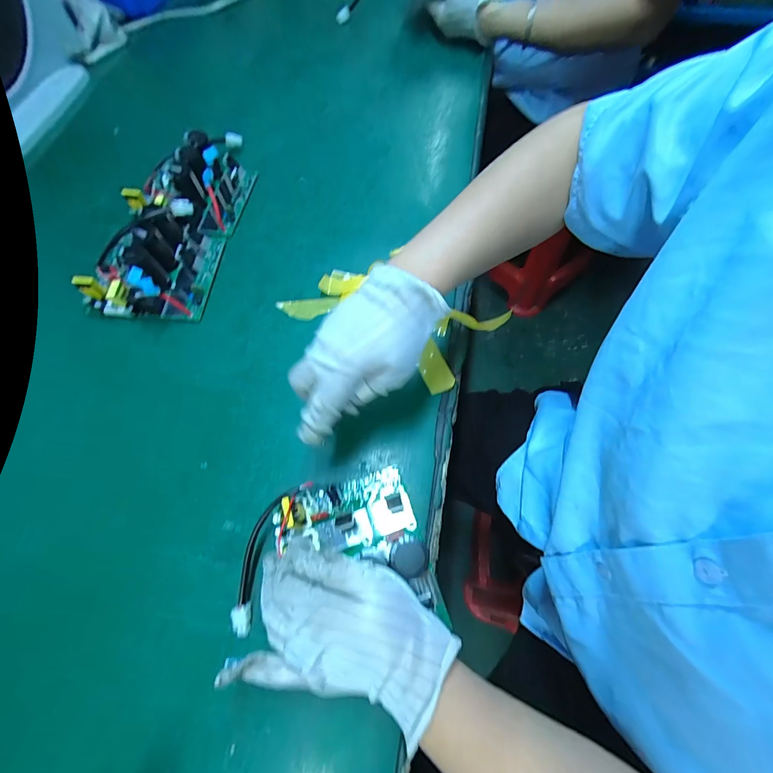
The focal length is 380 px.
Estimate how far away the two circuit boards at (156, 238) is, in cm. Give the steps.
Edge pixels: (203, 131), (127, 318)
True size: about 24.9 cm
Apparent size = sqrt((203 - 127)^2 + (318 - 131)^2) = 202 px
Depth = focal length * true size / apparent size = 380 * 24.9 / 202 = 46.8 cm
